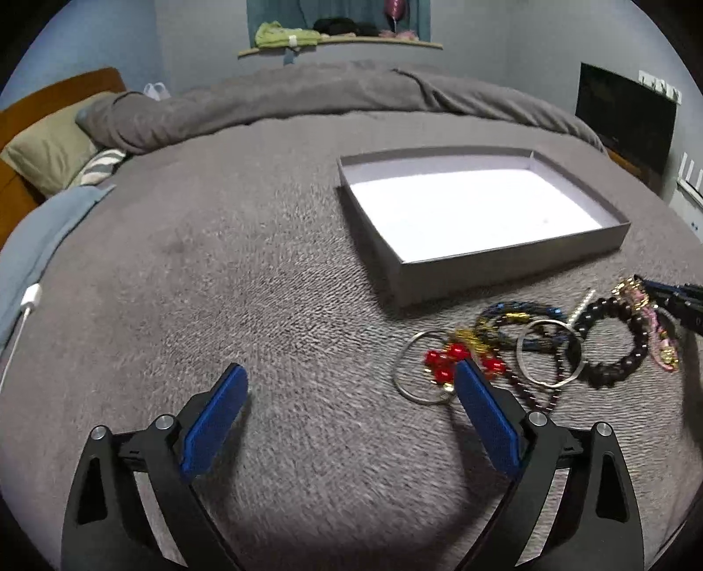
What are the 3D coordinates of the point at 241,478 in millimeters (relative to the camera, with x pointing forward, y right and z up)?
(94, -50, -86)

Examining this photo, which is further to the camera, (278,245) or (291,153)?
(291,153)

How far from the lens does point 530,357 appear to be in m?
0.134

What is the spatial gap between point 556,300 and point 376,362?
0.467ft

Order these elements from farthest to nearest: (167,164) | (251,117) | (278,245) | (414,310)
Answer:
1. (251,117)
2. (167,164)
3. (278,245)
4. (414,310)

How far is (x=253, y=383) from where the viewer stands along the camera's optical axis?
0.133 metres

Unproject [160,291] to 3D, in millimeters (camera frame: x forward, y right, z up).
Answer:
(190, -163, -1)

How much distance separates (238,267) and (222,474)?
0.500 ft

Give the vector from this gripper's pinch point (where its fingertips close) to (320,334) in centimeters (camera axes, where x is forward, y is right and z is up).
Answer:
(2.6, -1.8, 0.9)

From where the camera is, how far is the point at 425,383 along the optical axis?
0.430 feet

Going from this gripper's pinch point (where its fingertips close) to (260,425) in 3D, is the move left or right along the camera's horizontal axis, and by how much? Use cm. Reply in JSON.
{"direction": "left", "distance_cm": 4.4}

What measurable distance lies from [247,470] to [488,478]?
10.8 cm

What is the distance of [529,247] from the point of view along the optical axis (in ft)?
0.479

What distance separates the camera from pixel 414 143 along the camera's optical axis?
0.386 m

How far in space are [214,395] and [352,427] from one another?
0.063 metres

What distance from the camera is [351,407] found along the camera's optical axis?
0.399 feet

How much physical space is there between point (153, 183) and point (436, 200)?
489 mm

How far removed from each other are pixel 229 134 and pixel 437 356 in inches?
25.98

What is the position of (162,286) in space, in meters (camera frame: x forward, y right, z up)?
(0.194, -0.165, 0.004)

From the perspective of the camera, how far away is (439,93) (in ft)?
1.790

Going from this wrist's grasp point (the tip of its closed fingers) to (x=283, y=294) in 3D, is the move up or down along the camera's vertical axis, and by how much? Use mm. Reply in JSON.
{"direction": "up", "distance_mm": 32}

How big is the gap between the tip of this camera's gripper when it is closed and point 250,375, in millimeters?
57

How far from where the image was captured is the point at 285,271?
0.640 feet

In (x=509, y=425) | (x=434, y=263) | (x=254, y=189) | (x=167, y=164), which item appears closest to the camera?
(x=509, y=425)

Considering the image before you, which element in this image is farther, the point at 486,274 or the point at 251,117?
the point at 251,117

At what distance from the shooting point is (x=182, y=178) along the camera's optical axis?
36.2cm
